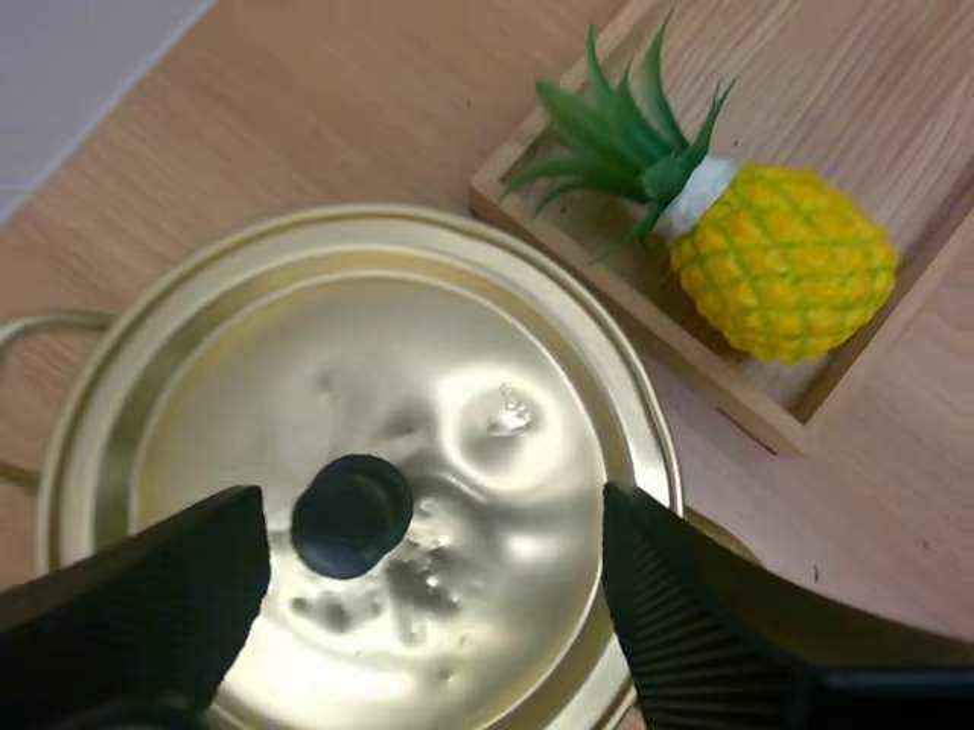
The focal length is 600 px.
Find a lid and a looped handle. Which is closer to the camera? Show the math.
Lid: pixel (404, 335), depth: about 17.3 cm
Looped handle: pixel (19, 327), depth: about 24.5 cm
Compare the depths: 17.3 < 24.5
Closer: lid
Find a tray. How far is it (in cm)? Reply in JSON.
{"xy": [854, 92], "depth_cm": 24.9}
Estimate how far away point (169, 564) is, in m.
0.086
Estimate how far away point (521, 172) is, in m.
0.232
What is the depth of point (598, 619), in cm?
16.0
